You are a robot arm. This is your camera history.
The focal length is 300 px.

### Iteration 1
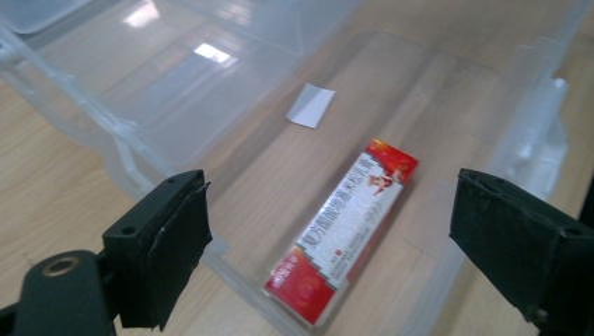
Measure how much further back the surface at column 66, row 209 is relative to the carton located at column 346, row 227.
About 0.066 metres.


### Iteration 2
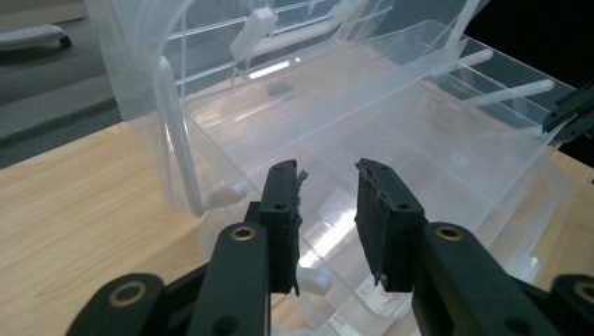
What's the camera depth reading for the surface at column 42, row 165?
About 0.363 metres.

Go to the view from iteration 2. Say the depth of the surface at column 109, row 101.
About 1.265 metres.

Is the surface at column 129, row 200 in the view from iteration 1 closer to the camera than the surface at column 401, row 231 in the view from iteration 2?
No.

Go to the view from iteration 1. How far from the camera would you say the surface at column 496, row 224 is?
About 0.077 metres.

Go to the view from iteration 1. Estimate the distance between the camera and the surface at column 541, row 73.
About 0.300 metres.

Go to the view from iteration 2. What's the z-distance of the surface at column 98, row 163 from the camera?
About 0.375 metres.

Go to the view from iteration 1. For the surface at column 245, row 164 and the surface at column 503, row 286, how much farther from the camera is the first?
About 0.197 metres.

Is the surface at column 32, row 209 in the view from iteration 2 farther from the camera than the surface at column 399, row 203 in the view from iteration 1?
Yes.

